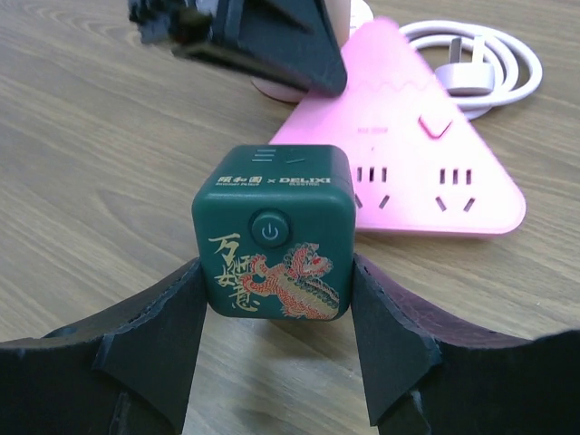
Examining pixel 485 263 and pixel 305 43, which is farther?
pixel 485 263

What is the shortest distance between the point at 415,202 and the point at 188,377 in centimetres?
12.6

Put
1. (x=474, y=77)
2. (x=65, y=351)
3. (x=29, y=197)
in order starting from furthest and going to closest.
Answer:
(x=29, y=197) > (x=474, y=77) > (x=65, y=351)

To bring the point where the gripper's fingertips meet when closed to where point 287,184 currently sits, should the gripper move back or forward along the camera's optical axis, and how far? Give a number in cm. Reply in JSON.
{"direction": "back", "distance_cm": 3.4}

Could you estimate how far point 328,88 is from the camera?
0.588 feet

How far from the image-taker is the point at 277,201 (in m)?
0.112

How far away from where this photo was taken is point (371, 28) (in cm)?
18.5

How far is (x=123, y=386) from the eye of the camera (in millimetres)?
75

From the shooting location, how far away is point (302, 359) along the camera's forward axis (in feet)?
0.579

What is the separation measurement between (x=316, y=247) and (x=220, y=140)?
0.496ft

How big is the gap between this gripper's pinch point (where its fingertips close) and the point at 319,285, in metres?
0.027

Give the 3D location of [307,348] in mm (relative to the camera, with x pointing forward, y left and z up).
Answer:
(178, -8, -64)

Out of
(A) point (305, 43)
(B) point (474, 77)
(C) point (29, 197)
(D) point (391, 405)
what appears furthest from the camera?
(C) point (29, 197)

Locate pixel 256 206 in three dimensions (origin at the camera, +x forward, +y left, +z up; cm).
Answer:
(11.3, 1.1, 0.4)

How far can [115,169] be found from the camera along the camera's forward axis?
24.6 cm

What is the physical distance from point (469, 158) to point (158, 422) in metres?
0.166

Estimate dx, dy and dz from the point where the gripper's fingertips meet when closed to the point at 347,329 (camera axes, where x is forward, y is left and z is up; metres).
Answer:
(0.031, -0.033, -0.036)

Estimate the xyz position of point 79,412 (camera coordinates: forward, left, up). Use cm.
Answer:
(6.2, 3.7, -3.4)

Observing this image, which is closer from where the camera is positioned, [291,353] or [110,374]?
[110,374]

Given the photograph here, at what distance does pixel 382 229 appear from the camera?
17.9 cm

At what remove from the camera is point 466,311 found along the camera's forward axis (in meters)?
0.176

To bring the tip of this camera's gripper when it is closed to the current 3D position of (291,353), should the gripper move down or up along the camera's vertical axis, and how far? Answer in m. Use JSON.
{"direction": "down", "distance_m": 0.048}

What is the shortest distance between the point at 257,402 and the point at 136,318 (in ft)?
0.354

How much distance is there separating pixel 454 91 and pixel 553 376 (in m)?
0.220

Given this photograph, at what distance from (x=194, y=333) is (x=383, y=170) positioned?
0.388 feet

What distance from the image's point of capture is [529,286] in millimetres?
177

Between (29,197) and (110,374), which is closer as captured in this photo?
(110,374)
